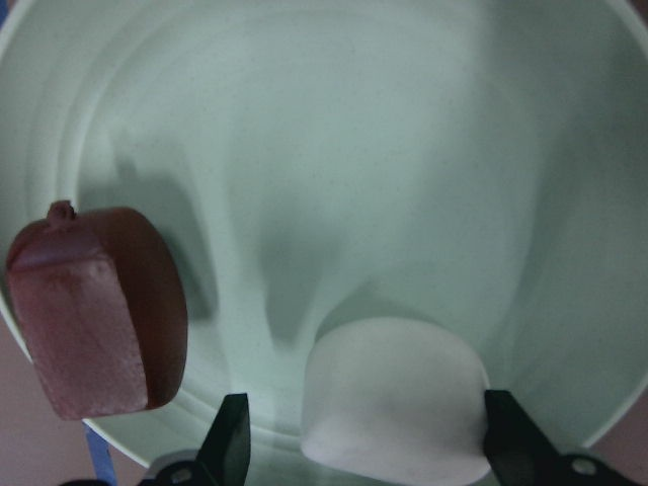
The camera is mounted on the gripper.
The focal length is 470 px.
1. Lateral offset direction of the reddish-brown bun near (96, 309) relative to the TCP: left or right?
That's left.
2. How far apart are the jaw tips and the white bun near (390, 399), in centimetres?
The white bun near (390, 399) is 2.8 centimetres away.
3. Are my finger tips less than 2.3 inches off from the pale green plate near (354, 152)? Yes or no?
no
